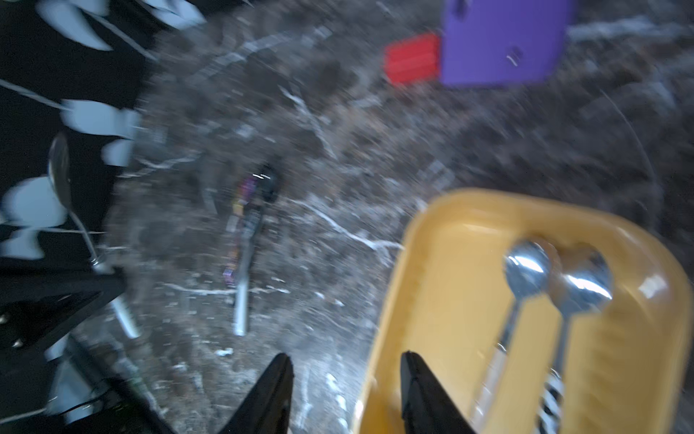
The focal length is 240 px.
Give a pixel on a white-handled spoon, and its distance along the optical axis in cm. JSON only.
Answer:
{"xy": [526, 271], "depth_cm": 21.0}

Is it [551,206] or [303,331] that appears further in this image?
[303,331]

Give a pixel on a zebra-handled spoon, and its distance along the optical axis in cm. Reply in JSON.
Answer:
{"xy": [582, 282], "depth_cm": 19.4}

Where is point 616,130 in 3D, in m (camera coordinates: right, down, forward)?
(0.241, -0.077, 0.214)

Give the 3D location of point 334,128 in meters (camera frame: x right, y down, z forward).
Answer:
(-0.013, -0.124, 0.344)

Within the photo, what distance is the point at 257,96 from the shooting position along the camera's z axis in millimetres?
427

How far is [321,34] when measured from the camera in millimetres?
384

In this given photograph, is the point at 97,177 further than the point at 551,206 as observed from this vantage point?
Yes

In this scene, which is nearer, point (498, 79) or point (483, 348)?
point (483, 348)

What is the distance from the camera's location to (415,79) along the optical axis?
11.71 inches

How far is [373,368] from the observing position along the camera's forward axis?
0.670 feet

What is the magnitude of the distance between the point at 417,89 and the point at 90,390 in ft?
2.60

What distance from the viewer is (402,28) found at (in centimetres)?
32.3

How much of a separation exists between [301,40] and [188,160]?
30.0 cm

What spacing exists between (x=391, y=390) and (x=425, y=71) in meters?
0.33

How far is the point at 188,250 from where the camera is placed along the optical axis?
437 millimetres

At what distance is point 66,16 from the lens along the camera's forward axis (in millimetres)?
503

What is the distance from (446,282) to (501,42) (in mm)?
214

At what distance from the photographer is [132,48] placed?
1.963 feet
